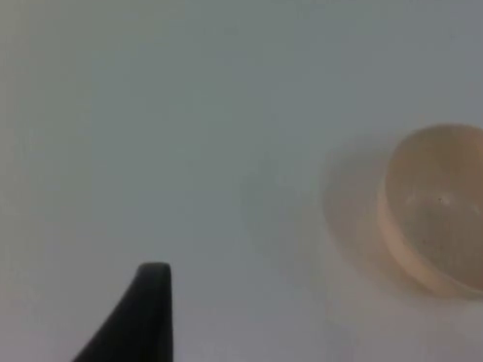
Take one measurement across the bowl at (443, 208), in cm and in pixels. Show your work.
Real size ≈ 13.2 cm
Edge pixels: (436, 125), (436, 294)
Size in the image = 294 − 125 = 169 px
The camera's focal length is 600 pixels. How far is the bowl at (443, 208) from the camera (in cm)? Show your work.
Distance from the camera = focal length × real size ÷ size in the image = 600 × 13.2 ÷ 169 = 46.9 cm
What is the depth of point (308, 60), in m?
0.601
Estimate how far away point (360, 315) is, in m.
0.461
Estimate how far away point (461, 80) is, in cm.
60.9
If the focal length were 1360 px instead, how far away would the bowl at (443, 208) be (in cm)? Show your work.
Distance from the camera = focal length × real size ÷ size in the image = 1360 × 13.2 ÷ 169 = 106.2 cm
